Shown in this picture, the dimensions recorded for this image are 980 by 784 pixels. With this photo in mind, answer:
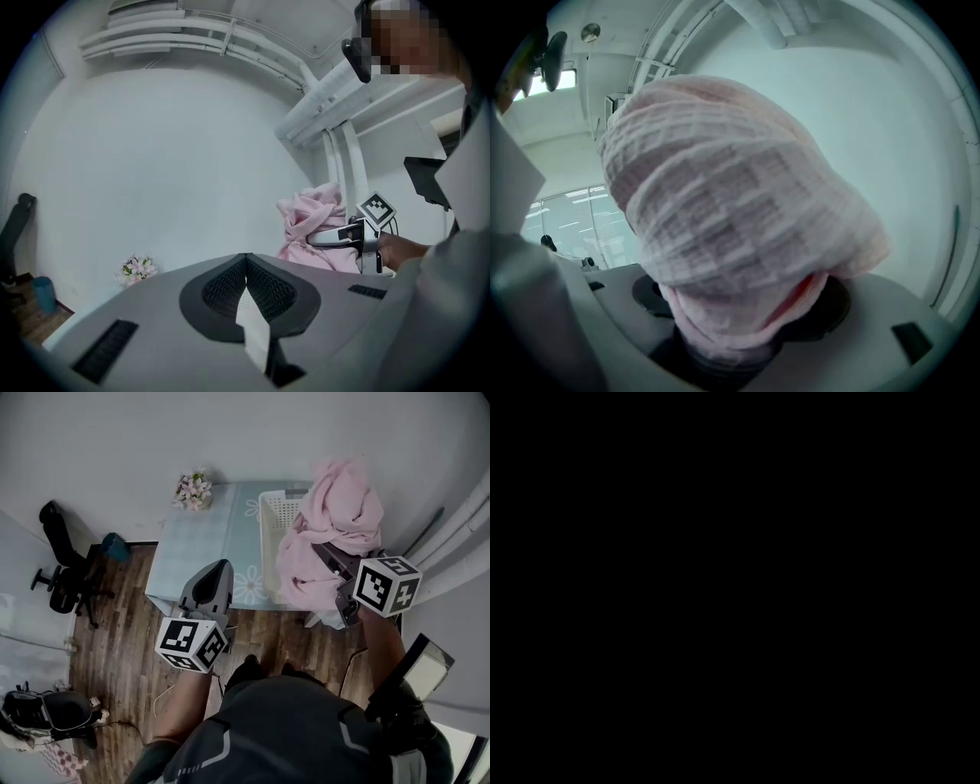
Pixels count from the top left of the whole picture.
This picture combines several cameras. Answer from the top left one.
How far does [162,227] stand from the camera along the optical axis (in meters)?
0.607

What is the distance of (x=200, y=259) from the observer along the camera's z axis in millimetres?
660

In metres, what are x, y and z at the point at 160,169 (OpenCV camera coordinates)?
(-0.549, -0.177, 0.644)

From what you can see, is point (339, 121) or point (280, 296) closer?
point (280, 296)

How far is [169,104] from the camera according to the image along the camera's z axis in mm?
702

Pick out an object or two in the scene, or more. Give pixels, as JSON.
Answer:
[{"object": "pink garment", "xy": [306, 217]}]

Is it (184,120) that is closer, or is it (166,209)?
(166,209)

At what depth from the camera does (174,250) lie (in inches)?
24.17

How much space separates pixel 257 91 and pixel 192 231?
1.555 meters

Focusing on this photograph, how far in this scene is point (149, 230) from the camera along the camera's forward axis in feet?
1.893

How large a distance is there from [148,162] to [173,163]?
0.564ft

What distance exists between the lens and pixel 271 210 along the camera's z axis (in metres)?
0.889

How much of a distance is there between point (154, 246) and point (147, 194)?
32.7 cm

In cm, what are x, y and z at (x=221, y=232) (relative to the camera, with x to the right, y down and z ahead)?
(-15.3, 23.5, 73.4)

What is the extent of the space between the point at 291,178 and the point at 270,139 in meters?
0.403

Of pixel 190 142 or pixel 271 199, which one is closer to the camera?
pixel 190 142

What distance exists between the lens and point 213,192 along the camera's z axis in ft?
2.465

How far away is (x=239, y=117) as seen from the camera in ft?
2.985
